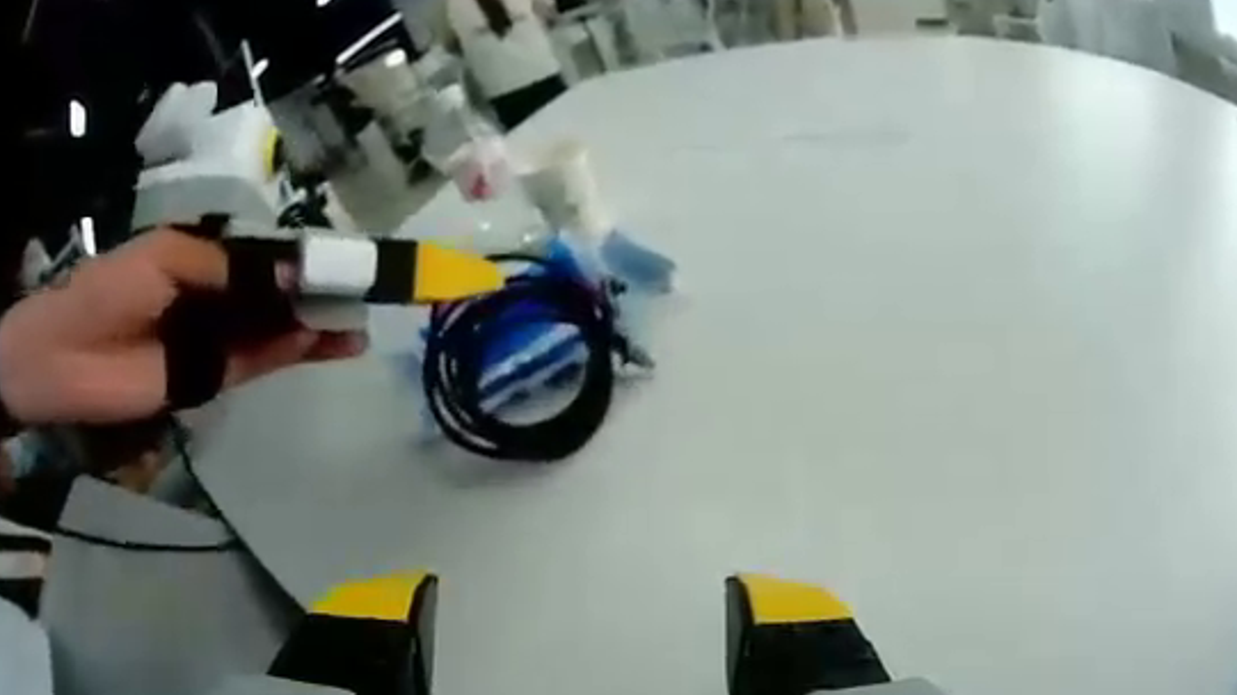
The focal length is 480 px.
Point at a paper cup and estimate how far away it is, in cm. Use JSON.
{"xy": [554, 177], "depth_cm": 38.6}
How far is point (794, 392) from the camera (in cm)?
23.0
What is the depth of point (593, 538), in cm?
21.7
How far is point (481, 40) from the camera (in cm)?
174.4
